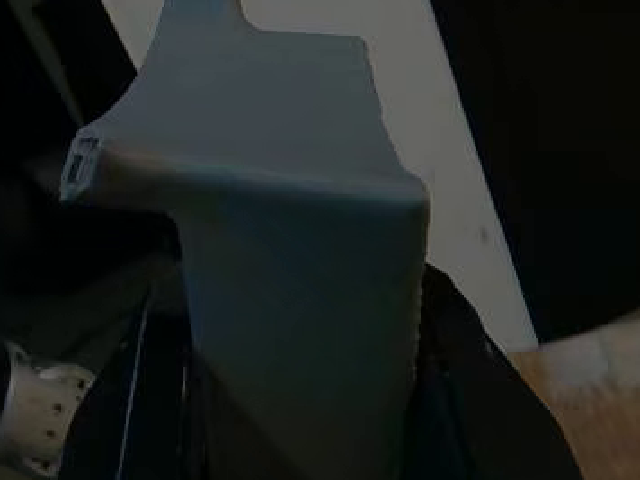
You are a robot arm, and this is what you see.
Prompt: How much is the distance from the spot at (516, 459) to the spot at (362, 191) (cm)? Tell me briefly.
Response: The distance separating the spot at (516, 459) and the spot at (362, 191) is roughly 2.8 cm.

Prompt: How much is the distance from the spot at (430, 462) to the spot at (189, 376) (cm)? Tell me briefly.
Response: The distance separating the spot at (430, 462) and the spot at (189, 376) is roughly 2.5 cm.

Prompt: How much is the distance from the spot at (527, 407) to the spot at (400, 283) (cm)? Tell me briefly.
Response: The distance separating the spot at (527, 407) and the spot at (400, 283) is roughly 1.9 cm.

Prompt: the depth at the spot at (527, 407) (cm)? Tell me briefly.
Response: The distance from the camera to the spot at (527, 407) is 7.7 cm.

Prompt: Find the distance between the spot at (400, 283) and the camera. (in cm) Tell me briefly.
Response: Along the camera's viewing axis, the spot at (400, 283) is 7.1 cm out.

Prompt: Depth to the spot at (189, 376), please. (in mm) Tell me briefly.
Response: From where the picture was taken, the spot at (189, 376) is about 74 mm away.

